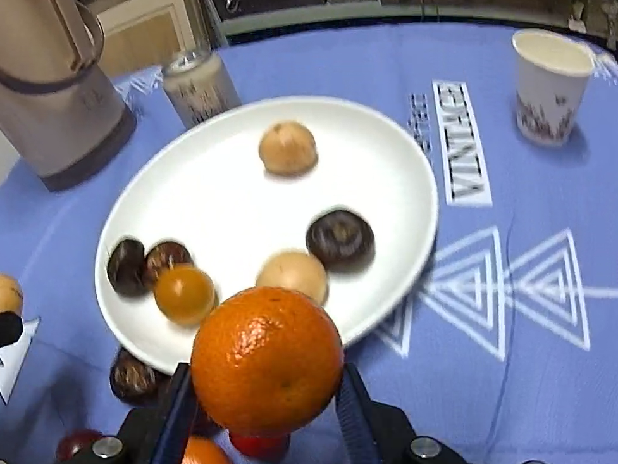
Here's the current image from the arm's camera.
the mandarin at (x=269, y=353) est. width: 0.044 m
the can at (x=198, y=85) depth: 0.332 m
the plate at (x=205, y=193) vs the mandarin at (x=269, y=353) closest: the mandarin
